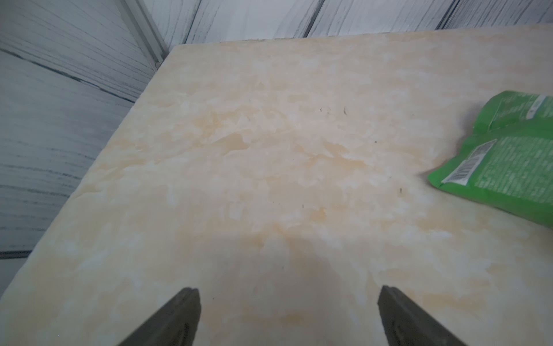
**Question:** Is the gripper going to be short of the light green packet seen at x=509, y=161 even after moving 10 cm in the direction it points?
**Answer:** No.

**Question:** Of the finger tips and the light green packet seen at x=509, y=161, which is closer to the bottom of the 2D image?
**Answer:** The finger tips.

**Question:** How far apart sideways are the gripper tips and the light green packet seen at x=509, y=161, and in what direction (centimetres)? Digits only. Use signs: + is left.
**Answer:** -16.0

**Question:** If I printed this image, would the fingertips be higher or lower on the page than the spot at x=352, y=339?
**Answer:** Higher.

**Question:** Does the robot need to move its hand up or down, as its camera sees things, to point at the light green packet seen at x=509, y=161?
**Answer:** up

